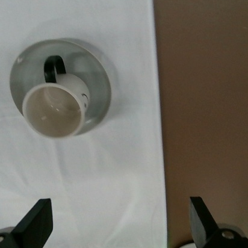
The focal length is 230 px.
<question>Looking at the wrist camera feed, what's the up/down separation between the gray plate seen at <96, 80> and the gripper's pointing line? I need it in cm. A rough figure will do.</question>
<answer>up: 10 cm</answer>
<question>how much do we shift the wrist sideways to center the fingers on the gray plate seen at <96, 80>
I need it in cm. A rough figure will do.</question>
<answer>left: 6 cm</answer>
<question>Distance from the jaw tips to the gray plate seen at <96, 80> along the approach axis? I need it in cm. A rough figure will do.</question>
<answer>27 cm</answer>
